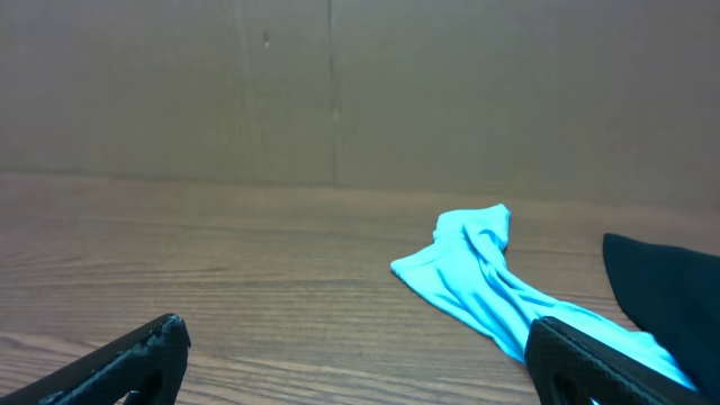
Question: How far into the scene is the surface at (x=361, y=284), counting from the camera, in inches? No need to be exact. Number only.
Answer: 16

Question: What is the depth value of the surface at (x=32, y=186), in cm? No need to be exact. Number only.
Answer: 65

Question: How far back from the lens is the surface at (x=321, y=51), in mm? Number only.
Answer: 549

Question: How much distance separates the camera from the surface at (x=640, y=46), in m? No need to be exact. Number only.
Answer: 0.49

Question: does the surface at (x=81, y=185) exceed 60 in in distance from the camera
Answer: no

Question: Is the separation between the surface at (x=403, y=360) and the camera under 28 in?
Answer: yes

